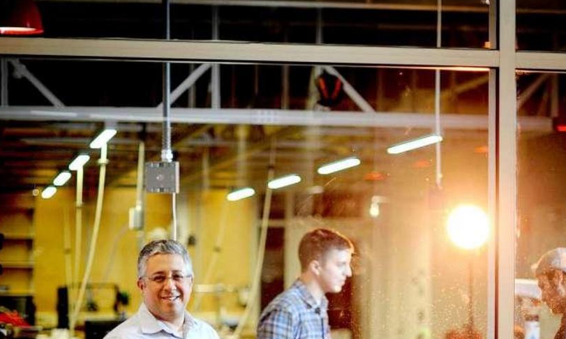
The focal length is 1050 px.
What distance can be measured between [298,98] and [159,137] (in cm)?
159

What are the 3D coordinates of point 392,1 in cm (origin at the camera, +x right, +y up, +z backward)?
(95, 146, -911)

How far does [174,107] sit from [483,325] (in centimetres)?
707

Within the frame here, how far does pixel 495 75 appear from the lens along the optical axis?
367 cm

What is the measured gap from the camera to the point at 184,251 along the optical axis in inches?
147

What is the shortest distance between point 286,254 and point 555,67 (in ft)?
29.9

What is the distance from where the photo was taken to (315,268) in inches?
195

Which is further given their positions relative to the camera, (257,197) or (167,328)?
(257,197)

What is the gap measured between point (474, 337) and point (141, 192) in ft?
27.9

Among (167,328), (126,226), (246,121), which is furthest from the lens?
(126,226)

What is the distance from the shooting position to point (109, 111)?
32.4 feet

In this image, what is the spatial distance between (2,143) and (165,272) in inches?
304

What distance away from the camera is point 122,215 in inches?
488

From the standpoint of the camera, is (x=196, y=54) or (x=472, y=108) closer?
(x=196, y=54)

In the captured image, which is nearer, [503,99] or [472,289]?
[503,99]

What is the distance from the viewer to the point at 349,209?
12553mm

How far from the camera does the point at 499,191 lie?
3.63 meters

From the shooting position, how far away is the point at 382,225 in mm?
12242

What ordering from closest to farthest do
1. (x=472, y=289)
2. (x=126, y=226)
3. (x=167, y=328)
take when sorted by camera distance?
(x=167, y=328)
(x=472, y=289)
(x=126, y=226)

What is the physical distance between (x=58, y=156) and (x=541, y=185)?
4.83m

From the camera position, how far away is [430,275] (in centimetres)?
1137

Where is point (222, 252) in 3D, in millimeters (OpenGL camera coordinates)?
(-727, -1003, -12781)

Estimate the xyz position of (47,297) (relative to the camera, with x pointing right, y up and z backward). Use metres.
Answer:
(-2.57, -1.40, -11.57)
